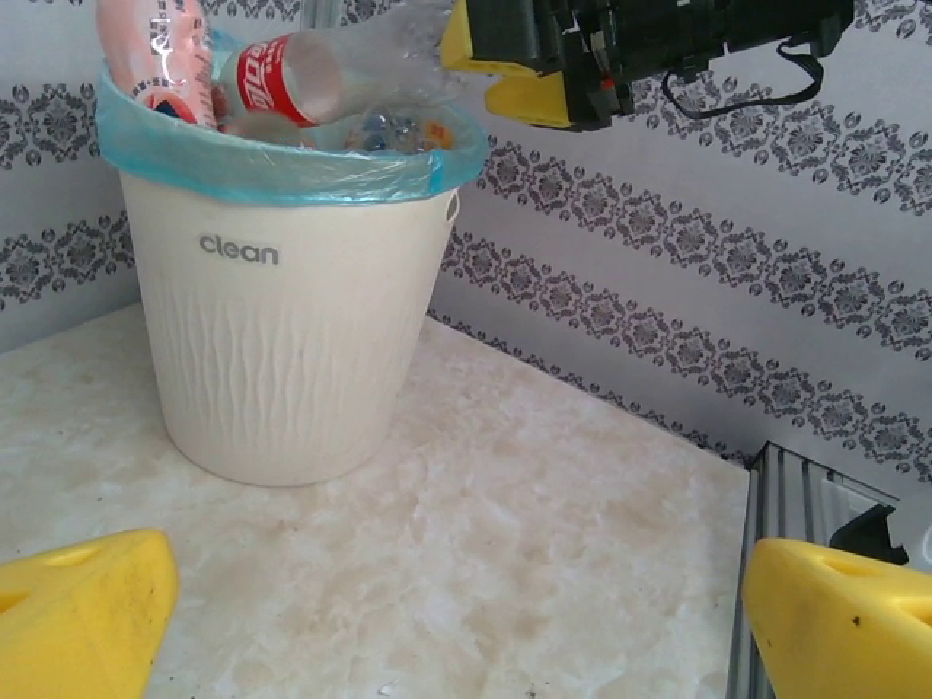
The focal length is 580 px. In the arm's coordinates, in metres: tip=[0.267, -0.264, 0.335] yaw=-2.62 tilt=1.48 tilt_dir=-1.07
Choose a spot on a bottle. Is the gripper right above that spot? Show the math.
Bottle: at (315, 76)
Where the gripper would land: below the picture
Offset right in the picture ≈ -0.108 m
Offset up in the picture ≈ 0.388 m
Picture right, in the arm's axes = (cos(yaw), sin(yaw)) = (cos(-2.62), sin(-2.62)) = (-0.867, -0.498)
Picture up, in the arm's axes = (-sin(yaw), cos(yaw)) = (0.498, -0.867)
Move = offset right · picture right + offset up · picture up = -0.108 · (-0.867, -0.498) + 0.388 · (0.498, -0.867) = (0.287, -0.283) m
New position = tip + move = (0.267, -0.264) + (0.287, -0.283) = (0.554, -0.547) m
Distance to move = √(0.287² + (-0.283)²) = 0.403 m
Lined up (within 0.02 m)? 0.403 ≥ 0.02, so no
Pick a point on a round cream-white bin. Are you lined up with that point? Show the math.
Round cream-white bin: at (286, 312)
Where the gripper would land: below the picture
Offset right in the picture ≈ -0.093 m
Offset up in the picture ≈ 0.286 m
Picture right, in the arm's axes = (cos(yaw), sin(yaw)) = (cos(-2.62), sin(-2.62)) = (-0.867, -0.498)
Picture up, in the arm's axes = (-sin(yaw), cos(yaw)) = (0.498, -0.867)
Move = offset right · picture right + offset up · picture up = -0.093 · (-0.867, -0.498) + 0.286 · (0.498, -0.867) = (0.223, -0.202) m
New position = tip + move = (0.267, -0.264) + (0.223, -0.202) = (0.490, -0.466) m
Distance to move = √(0.223² + (-0.202)²) = 0.301 m
Lined up (within 0.02 m)? 0.301 ≥ 0.02, so no
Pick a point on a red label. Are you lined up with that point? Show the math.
Red label: at (259, 72)
Where the gripper would land: below the picture
Offset right in the picture ≈ -0.150 m
Offset up in the picture ≈ 0.399 m
Picture right, in the arm's axes = (cos(yaw), sin(yaw)) = (cos(-2.62), sin(-2.62)) = (-0.867, -0.498)
Picture up, in the arm's axes = (-sin(yaw), cos(yaw)) = (0.498, -0.867)
Move = offset right · picture right + offset up · picture up = -0.150 · (-0.867, -0.498) + 0.399 · (0.498, -0.867) = (0.329, -0.271) m
New position = tip + move = (0.267, -0.264) + (0.329, -0.271) = (0.596, -0.535) m
Distance to move = √(0.329² + (-0.271)²) = 0.426 m
Lined up (within 0.02 m)? 0.426 ≥ 0.02, so no
